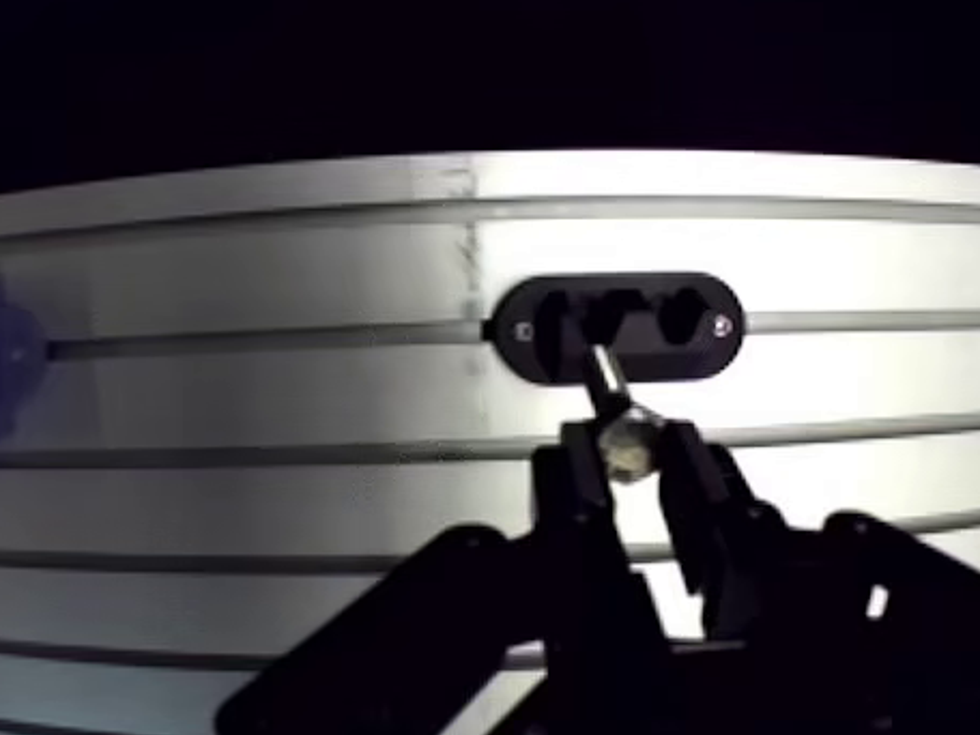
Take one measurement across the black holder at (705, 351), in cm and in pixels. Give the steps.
Physical size ≈ 10.8 cm
Opposite edges: (482, 329), (744, 329)
Size in pixels = 744 - 482 = 262 px
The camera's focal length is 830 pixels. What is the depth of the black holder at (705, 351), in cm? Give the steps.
Depth = focal length · physical size / size in pixels = 830 · 10.8 / 262 = 34.2 cm
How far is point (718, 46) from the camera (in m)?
0.33
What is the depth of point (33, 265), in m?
0.33
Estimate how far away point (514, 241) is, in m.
0.33
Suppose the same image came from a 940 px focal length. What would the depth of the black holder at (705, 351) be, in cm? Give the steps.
Depth = focal length · physical size / size in pixels = 940 · 10.8 / 262 = 38.7 cm
